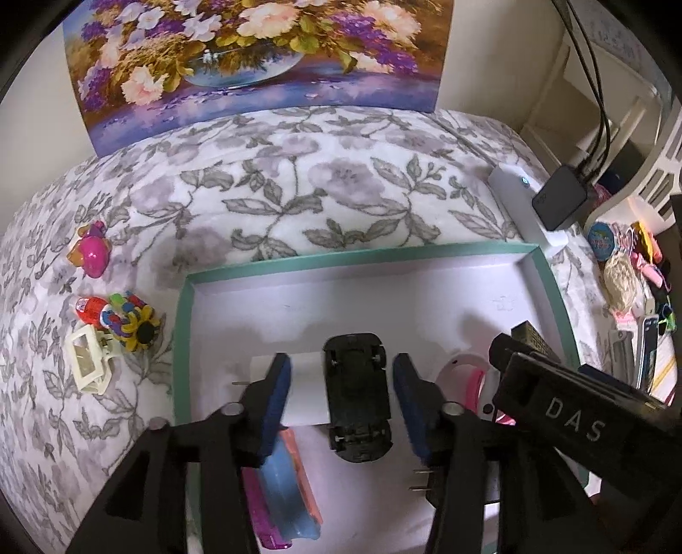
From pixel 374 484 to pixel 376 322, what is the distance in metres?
0.111

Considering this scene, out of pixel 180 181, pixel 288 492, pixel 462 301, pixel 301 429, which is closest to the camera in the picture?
pixel 288 492

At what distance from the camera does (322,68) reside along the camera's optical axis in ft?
0.826

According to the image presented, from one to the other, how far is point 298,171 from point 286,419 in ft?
0.713

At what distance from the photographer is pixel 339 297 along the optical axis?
18.4cm

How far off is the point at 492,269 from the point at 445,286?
56 mm

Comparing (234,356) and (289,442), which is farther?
(234,356)

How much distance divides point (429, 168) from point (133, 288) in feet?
1.033

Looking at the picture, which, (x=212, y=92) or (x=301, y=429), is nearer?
(x=301, y=429)

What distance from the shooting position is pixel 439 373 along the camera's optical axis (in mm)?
147

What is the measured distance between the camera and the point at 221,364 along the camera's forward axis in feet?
0.526

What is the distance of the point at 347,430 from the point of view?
0.414ft

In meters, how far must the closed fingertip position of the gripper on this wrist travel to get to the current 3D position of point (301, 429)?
0.058

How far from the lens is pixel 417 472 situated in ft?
0.439

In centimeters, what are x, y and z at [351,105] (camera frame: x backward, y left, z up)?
(-30.5, -1.7, 26.9)

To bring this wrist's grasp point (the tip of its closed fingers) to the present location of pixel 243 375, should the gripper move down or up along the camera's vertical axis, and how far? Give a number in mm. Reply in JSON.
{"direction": "down", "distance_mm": 20}

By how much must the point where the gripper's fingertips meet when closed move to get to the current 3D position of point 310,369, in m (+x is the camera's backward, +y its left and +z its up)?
(-0.006, 0.015, -0.007)

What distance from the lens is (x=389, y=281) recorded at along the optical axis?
191mm

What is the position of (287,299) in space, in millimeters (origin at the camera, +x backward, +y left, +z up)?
(-181, 37, -5)

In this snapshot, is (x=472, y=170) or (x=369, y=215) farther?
(x=472, y=170)

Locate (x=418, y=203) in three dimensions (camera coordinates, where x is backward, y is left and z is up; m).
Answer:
(-0.229, -0.074, 0.084)

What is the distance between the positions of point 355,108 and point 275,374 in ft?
1.174

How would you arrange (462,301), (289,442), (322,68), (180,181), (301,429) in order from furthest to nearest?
(322,68), (180,181), (462,301), (301,429), (289,442)

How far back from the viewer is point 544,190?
18.4cm

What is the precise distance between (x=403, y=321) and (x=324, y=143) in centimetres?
20.6

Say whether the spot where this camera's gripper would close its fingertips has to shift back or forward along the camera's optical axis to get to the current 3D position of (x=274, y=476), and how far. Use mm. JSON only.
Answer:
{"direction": "back", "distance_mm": 29}

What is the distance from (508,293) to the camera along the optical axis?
7.62 inches
